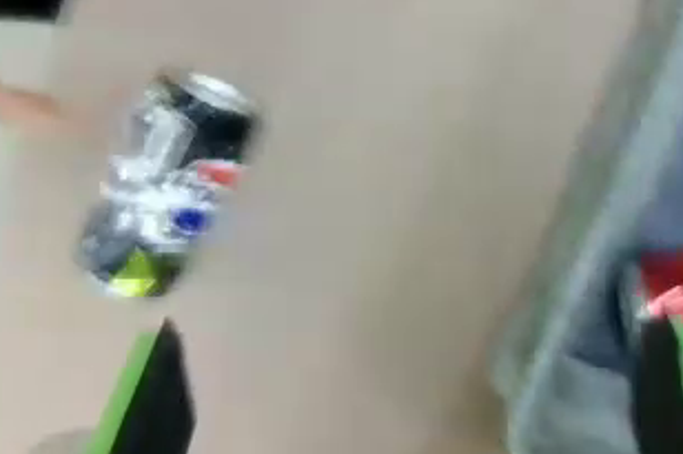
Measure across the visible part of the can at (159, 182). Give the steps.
Actual size ~ 6.0 cm
Endpoints: (111, 158), (216, 212)
Size in pixels = sqrt((216 - 111)**2 + (212 - 158)**2) = 118 px
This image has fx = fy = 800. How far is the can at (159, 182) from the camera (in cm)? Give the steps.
Depth = focal length * actual size / size in pixels = 800 * 6.0 / 118 = 40.7 cm
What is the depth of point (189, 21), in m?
0.41
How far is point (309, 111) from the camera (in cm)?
40.2
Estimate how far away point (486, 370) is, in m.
0.39
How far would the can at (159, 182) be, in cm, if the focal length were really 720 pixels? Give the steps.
Depth = focal length * actual size / size in pixels = 720 * 6.0 / 118 = 36.6 cm
